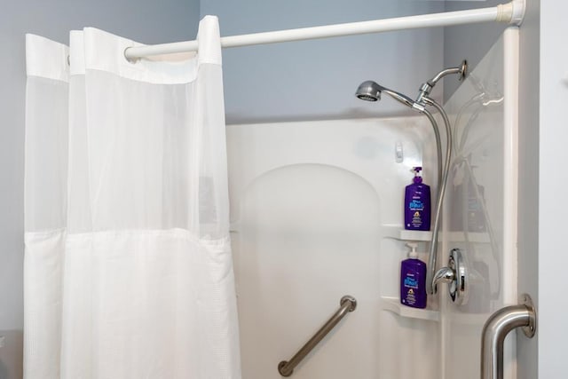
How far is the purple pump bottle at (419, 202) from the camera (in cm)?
127.7
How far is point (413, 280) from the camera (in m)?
1.27
